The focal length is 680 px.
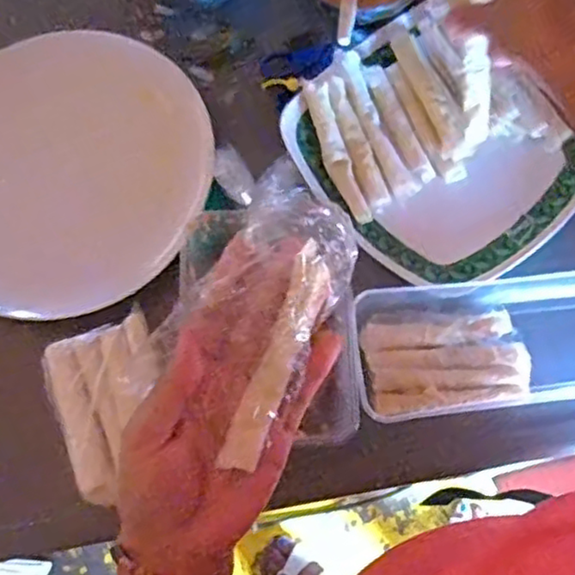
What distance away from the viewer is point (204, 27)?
1.987 feet

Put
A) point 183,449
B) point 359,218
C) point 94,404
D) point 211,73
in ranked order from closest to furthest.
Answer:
point 183,449 < point 94,404 < point 359,218 < point 211,73

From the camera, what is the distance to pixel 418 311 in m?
0.507

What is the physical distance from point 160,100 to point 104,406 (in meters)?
0.249

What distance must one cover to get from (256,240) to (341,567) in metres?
1.022

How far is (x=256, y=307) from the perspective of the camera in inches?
13.39

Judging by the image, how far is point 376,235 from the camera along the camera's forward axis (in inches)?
21.38

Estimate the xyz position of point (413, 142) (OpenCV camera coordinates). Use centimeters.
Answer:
(10.5, -11.9, 56.1)

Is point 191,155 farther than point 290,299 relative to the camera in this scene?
Yes

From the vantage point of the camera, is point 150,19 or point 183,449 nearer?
point 183,449

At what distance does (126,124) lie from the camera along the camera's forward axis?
57.0 cm

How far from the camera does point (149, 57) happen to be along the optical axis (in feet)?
1.898

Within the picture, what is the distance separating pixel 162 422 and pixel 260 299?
0.076 meters

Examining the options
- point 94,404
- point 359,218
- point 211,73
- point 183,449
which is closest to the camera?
point 183,449

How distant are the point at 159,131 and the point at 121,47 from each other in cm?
7.9

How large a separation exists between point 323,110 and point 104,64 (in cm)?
18.3

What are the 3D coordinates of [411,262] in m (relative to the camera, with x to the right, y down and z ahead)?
(0.098, -0.019, 0.531)

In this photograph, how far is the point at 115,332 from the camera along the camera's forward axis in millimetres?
506

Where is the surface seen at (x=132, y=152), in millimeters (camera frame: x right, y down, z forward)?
(-122, -107, 565)

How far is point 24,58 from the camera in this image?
58.8 centimetres

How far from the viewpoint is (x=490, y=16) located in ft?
1.555

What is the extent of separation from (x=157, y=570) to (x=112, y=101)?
0.388 m

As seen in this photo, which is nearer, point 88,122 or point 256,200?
point 256,200
